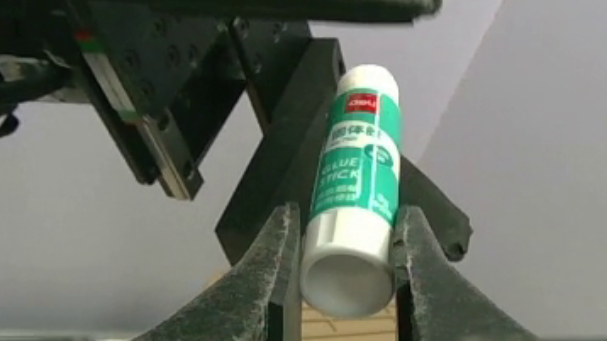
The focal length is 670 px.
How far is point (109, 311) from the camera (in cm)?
80.8
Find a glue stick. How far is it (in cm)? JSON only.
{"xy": [348, 275], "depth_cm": 12.4}
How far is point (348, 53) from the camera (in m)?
0.787
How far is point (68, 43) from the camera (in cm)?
19.8
